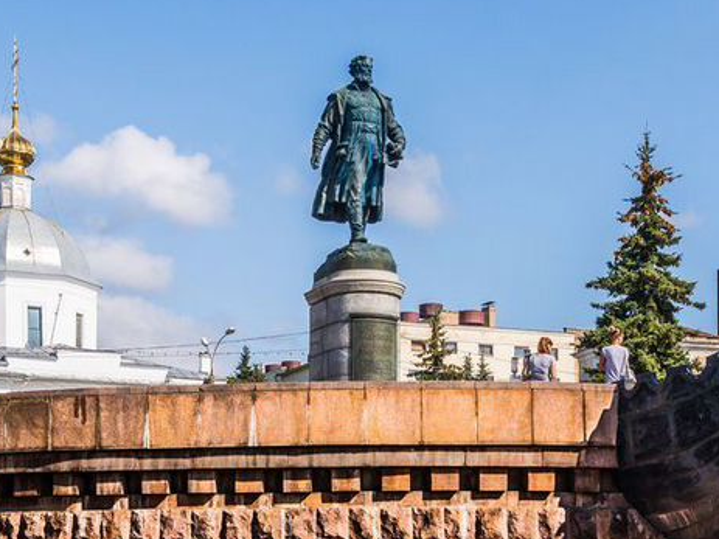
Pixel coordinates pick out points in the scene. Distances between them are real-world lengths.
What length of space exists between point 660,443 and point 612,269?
991 inches

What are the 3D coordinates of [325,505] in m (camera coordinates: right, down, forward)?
(-0.29, 2.02, 14.78)

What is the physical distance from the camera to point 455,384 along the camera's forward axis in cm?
1471

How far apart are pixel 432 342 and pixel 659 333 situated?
572 inches

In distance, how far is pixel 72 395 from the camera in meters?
15.2

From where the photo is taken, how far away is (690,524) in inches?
578

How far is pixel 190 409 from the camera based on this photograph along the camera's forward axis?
588 inches

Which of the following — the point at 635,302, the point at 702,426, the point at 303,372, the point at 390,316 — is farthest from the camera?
the point at 303,372

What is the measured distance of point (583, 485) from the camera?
49.2 feet

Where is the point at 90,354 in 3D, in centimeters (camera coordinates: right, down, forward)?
(-1076, 342, 6913)

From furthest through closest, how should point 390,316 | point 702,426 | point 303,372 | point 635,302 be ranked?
point 303,372
point 635,302
point 390,316
point 702,426

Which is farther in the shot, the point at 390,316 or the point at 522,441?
the point at 390,316

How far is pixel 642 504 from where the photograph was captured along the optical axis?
14910 millimetres

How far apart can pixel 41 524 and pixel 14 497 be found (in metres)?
0.42

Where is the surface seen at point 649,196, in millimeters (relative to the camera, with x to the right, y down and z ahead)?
(6575, -1651, 39318)

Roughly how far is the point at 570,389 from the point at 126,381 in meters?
55.3

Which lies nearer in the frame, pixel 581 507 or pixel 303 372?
pixel 581 507

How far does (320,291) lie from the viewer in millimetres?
20011

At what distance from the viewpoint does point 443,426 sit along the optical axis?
14788mm

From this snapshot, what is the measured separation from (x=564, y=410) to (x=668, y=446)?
0.96 m

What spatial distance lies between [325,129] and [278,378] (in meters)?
50.0

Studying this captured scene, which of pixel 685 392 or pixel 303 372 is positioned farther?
pixel 303 372

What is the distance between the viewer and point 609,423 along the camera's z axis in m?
15.0
